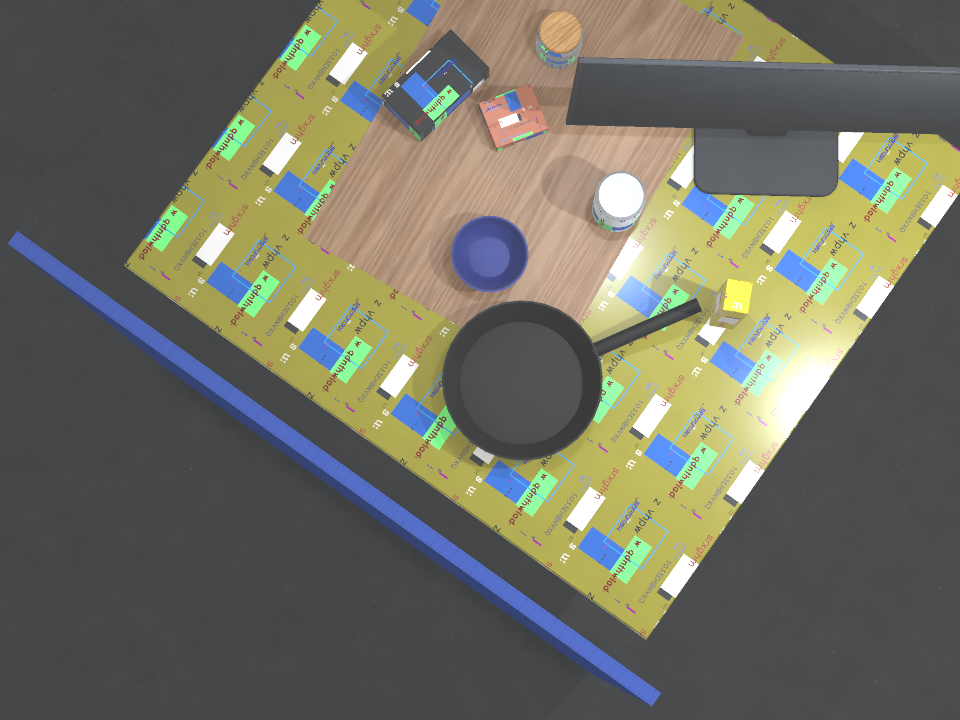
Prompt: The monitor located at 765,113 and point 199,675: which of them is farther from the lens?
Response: Point 199,675 sits farther back.

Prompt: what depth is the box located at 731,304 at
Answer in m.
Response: About 3.22 meters.

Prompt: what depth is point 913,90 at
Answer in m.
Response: 3.06 meters.

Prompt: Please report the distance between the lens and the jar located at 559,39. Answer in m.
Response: 3.35 meters.

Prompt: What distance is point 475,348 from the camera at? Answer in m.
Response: About 3.39 meters from the camera.

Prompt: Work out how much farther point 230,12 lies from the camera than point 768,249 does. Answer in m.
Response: 0.94 meters.

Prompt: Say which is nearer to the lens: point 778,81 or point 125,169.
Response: Point 778,81 is closer.

